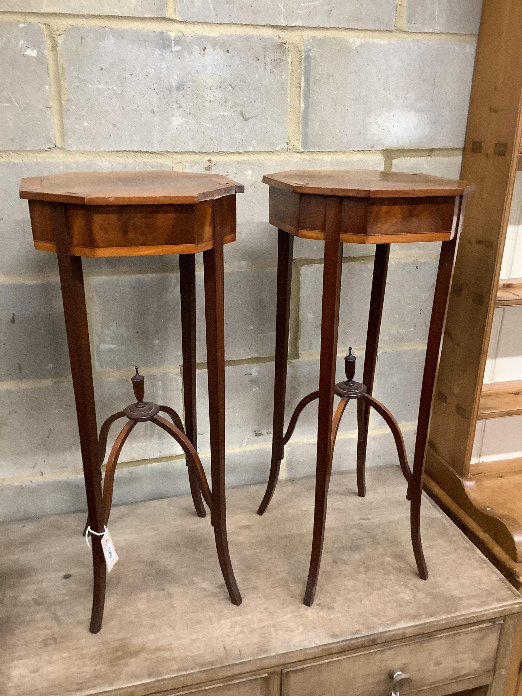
### Tell me how far into the scene the auction lot tag sits, measured from the camera. Use meters.
By my estimate, the auction lot tag is 1.29 meters from the camera.

### Tell me how far into the scene the spot at 282,565 sits, measured from the camera. Use meters.
By my estimate, the spot at 282,565 is 1.45 meters from the camera.

### Tell me how far into the scene the tapered square leg at 83,401 sits, measured from the camera. Use meters.
By my estimate, the tapered square leg at 83,401 is 1.21 meters from the camera.

### Tell me how far into the scene the spot at 461,486 sits, measured from the camera. Use meters.
By my estimate, the spot at 461,486 is 1.66 meters from the camera.

### Tell me how far into the scene the spot at 403,276 sits, measured from the camera. Use meters.
By my estimate, the spot at 403,276 is 1.66 meters from the camera.

### Tell me how far into the scene the octagonal urn stand at 142,234 sits, measured from the camera. Use meters.
By my estimate, the octagonal urn stand at 142,234 is 1.11 meters from the camera.

### How far back from the lens is the spot at 389,88? Use meters.
The distance between the camera and the spot at 389,88 comes out to 1.52 meters.

### Give me the direct distance from the octagonal urn stand at 142,234 to the auction lot tag at 108,550. Use meters.
The distance separating the octagonal urn stand at 142,234 and the auction lot tag at 108,550 is roughly 0.52 meters.

